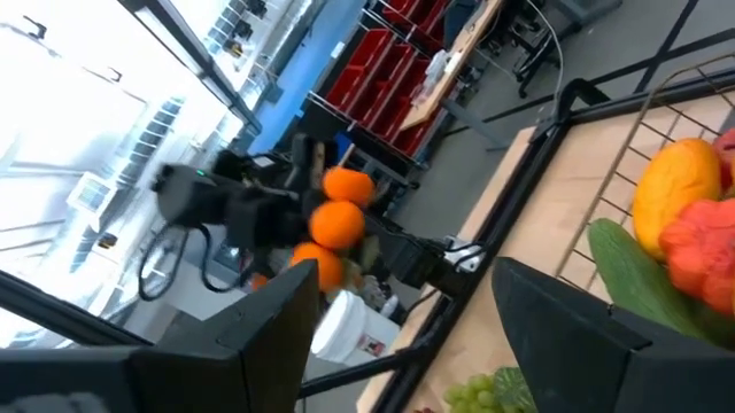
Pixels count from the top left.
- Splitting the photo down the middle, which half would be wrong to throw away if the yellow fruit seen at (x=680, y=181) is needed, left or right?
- right
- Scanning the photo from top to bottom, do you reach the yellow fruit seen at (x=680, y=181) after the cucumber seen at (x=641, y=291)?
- no
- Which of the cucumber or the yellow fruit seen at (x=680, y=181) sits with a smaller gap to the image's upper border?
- the yellow fruit
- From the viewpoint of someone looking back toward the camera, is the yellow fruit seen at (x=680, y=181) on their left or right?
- left
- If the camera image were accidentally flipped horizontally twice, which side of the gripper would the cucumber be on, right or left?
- right
